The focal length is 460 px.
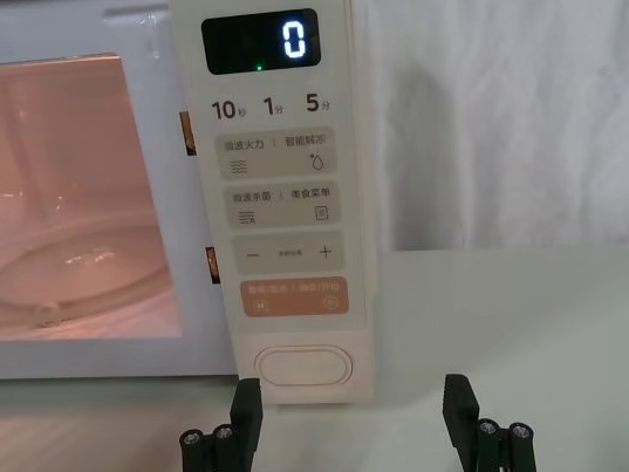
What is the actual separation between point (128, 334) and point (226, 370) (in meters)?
0.08

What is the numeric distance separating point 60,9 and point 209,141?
3.41 inches

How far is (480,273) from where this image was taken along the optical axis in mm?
444

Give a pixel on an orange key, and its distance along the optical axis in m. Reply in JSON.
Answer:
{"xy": [294, 295], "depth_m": 0.253}

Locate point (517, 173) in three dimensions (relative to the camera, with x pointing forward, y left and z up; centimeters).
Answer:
(53.9, -24.1, 7.4)

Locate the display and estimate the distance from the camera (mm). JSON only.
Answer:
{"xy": [262, 41], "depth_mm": 207}

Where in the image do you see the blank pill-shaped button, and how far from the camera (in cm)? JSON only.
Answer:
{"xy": [305, 368], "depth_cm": 27.1}

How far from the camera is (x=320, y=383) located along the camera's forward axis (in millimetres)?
275

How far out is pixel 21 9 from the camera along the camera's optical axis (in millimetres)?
213

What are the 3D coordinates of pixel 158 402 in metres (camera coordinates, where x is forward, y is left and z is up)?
(0.315, 0.105, -0.113)

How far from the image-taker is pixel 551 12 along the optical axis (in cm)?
47.4

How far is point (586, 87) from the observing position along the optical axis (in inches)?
19.40

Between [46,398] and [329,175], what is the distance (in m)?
0.26

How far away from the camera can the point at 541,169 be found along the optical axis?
1.747 ft

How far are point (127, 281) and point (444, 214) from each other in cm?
37.2

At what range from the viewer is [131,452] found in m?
0.28

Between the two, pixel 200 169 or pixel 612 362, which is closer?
pixel 200 169

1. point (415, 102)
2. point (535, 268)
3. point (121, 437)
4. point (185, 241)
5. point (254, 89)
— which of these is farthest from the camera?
point (415, 102)

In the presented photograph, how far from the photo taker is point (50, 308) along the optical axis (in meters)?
0.36

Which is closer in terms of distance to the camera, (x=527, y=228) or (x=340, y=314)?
(x=340, y=314)
